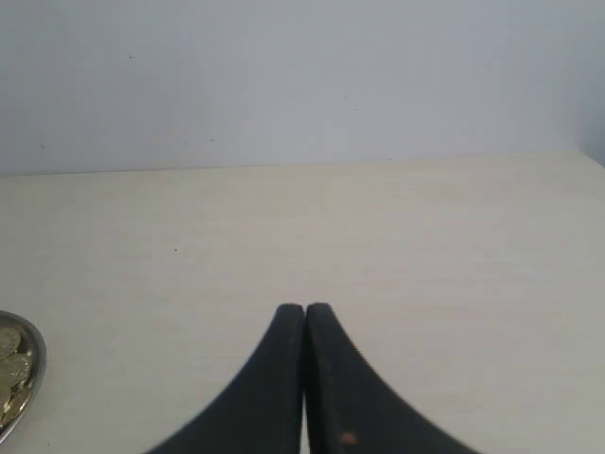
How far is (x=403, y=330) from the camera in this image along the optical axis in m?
0.369

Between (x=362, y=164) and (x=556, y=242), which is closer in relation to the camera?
(x=556, y=242)

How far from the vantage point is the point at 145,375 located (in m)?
0.334

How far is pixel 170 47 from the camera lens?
56.2 cm

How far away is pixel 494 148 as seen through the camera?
66.8 cm

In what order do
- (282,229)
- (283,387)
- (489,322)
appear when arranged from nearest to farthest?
1. (283,387)
2. (489,322)
3. (282,229)

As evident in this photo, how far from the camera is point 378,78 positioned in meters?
0.599

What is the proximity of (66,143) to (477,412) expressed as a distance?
1.889 feet

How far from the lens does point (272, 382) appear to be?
0.262ft

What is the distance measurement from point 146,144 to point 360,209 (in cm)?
31.0

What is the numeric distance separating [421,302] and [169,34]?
41.3cm

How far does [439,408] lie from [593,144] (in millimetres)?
543

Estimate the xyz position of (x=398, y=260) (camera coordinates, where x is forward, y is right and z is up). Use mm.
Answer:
(447, 93, -50)

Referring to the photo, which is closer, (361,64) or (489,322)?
(489,322)

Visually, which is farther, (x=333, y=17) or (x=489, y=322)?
(x=333, y=17)

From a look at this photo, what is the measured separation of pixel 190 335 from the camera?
36.6cm

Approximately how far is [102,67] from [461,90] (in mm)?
454

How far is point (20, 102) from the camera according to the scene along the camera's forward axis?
590mm

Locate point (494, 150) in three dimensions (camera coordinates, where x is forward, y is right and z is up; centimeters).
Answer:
(66.9, 27.6, 8.2)

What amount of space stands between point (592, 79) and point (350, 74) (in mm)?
325

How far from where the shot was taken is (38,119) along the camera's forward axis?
0.604 metres

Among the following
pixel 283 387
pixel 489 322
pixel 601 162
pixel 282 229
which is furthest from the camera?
pixel 601 162

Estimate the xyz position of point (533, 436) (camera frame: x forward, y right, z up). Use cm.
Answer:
(29.6, 14.6, -14.3)
